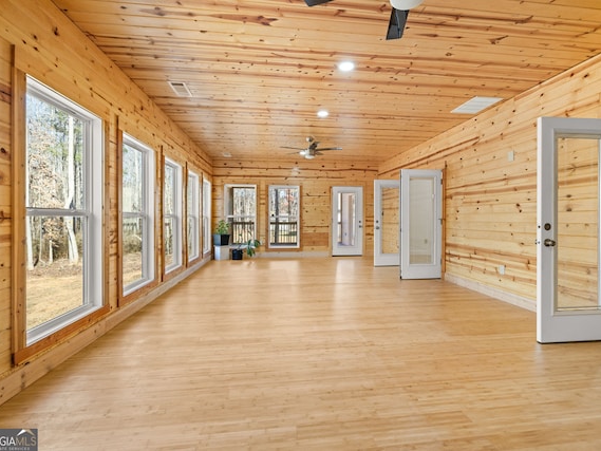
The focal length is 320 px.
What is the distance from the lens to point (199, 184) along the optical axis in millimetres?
7155

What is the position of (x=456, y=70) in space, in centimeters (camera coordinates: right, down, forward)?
(163, -161, 326)

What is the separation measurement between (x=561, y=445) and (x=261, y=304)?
9.98 feet

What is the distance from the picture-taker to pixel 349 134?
5.97m

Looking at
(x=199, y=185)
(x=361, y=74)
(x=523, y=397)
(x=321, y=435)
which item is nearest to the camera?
(x=321, y=435)

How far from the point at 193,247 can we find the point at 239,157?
2.81 metres

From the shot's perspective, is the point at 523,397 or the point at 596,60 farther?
the point at 596,60

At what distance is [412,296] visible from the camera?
439cm

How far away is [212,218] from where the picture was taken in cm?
864

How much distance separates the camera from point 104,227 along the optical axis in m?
3.00

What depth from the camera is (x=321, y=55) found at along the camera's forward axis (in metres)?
3.02

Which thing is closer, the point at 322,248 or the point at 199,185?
the point at 199,185

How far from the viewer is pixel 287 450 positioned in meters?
1.48

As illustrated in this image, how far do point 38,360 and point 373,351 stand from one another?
237cm

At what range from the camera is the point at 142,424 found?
168 centimetres

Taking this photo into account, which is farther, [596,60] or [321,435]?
[596,60]

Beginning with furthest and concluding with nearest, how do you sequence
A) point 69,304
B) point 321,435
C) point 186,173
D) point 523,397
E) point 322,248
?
1. point 322,248
2. point 186,173
3. point 69,304
4. point 523,397
5. point 321,435

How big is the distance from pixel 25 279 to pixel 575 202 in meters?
4.58

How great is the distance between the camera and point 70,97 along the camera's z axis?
8.19 feet

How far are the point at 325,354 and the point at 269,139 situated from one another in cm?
484

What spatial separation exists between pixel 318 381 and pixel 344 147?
19.0 ft

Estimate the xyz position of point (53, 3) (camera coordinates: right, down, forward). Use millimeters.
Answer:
(-1746, -1571, 2305)

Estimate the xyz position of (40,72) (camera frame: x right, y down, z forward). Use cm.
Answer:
(-175, -103, 220)
